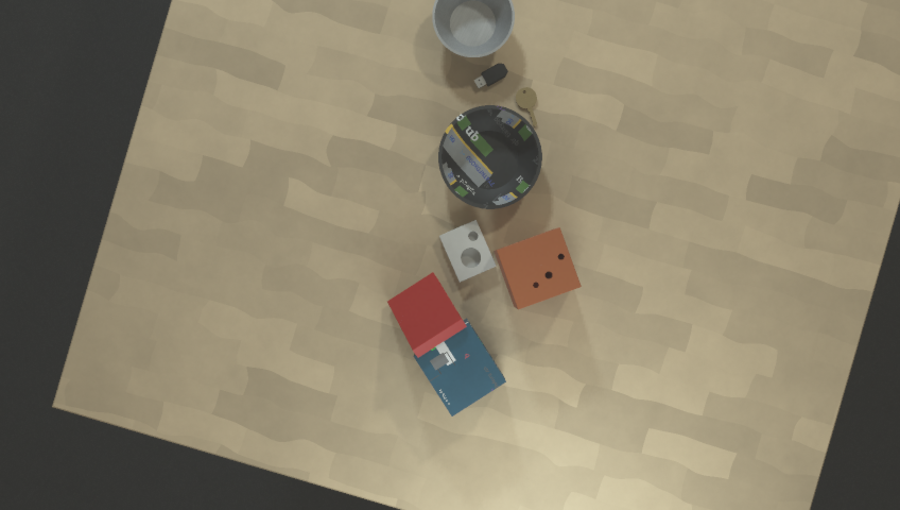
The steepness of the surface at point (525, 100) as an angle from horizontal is 0°.
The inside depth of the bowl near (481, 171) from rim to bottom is 33 mm.
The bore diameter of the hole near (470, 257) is 25 mm.
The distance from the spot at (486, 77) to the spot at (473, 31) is 60 mm.
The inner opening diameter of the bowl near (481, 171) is 118 mm.
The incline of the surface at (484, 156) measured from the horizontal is 0°.
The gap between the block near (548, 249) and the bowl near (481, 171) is 45 mm.
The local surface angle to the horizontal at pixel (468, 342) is 0°.
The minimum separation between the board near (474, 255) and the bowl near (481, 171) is 18 mm.
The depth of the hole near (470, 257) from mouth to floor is 12 mm.
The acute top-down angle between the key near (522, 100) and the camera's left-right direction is 53°.
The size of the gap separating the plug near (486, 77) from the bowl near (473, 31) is 22 mm.
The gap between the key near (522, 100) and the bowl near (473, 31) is 61 mm.
